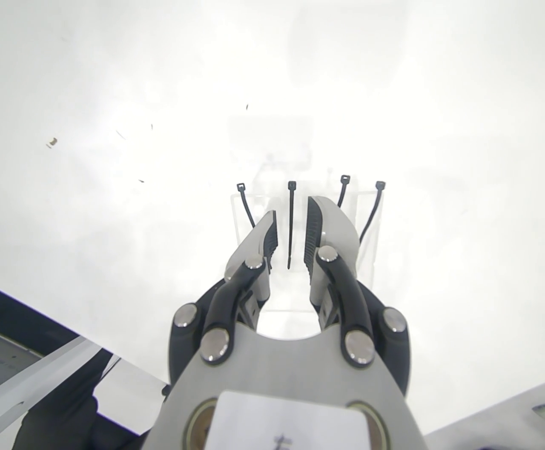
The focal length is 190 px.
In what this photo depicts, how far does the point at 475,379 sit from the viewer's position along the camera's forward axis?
209 millimetres

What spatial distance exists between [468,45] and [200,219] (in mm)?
233

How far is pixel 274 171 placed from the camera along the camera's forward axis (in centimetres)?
15.6

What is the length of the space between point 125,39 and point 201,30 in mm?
55

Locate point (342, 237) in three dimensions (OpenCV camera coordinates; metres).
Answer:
(0.027, 0.014, 0.097)

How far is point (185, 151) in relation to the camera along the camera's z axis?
0.155m

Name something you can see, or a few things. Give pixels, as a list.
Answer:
- thin black plastic zip tie (291, 232)
- clear plastic holder (371, 255)

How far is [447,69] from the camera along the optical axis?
0.126 meters

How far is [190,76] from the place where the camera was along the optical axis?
13.8 centimetres

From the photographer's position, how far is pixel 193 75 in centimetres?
13.7

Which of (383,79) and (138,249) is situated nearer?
(383,79)

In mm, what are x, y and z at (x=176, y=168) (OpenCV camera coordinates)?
(-95, -35, 160)

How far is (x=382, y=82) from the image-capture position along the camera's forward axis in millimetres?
132

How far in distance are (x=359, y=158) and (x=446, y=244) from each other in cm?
11.0

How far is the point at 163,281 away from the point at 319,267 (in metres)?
0.191

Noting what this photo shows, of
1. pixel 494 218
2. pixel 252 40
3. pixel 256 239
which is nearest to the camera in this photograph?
pixel 256 239

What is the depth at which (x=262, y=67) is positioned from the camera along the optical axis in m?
0.133

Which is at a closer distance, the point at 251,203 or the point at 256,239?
the point at 256,239
